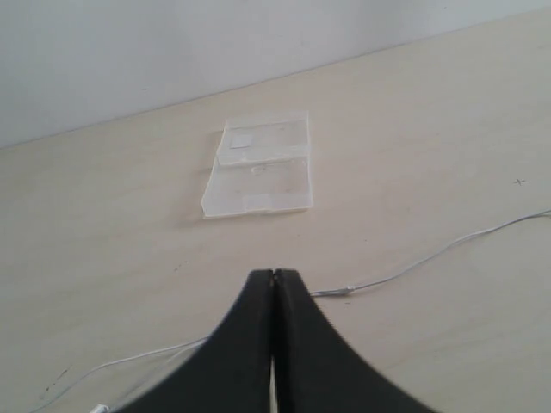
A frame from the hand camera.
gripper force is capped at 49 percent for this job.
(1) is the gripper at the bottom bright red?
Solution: no, it's black
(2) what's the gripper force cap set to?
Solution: the gripper force is capped at 49 percent.
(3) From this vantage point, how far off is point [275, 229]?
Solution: 39.3 centimeters
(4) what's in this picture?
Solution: a clear plastic case lies open on a pale wooden surface, with a thin light cable running across it and a dark gripper at the bottom edge.
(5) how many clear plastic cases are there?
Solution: just one
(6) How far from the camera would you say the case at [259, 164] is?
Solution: 48.7 centimeters
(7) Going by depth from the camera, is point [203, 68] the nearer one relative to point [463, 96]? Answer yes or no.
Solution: no
